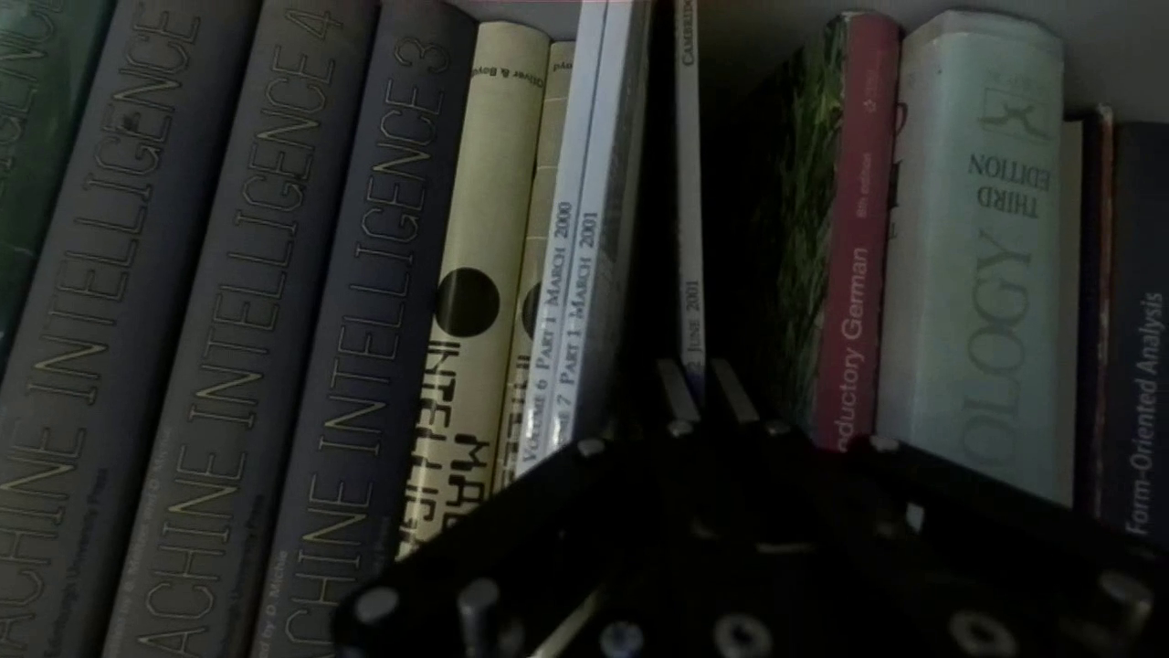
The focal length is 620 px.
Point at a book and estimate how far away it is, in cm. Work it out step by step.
Location: (339, 517)
Endpoints: (317, 323), (426, 345)
Size in pixels = √((426 - 317)² + (345 - 323)²) = 111 px
Physical size ≈ 3.6 cm
Distance = focal length × physical size / size in pixels = 620 × 3.6 / 111 = 20.1 cm
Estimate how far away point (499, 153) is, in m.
0.217
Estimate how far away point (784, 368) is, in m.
0.184
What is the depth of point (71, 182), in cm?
19.2
